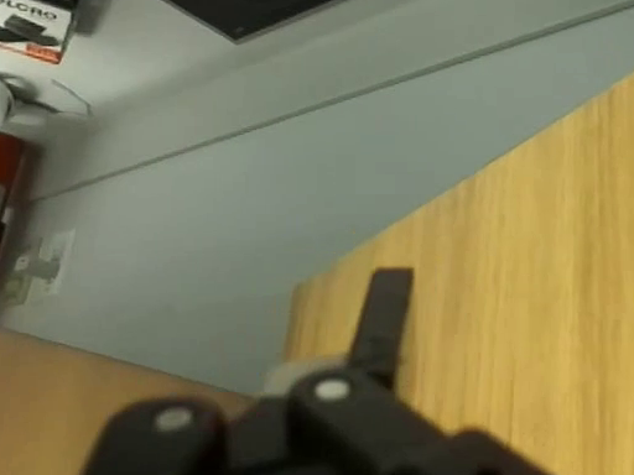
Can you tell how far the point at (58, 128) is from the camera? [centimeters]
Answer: 159 cm
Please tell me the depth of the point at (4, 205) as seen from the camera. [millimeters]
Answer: 1565 mm
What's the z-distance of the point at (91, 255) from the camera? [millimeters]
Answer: 1404 mm
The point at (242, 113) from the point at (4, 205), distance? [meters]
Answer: 0.52 m
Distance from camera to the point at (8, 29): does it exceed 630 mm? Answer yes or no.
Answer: Yes
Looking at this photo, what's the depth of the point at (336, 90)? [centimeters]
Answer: 112 cm
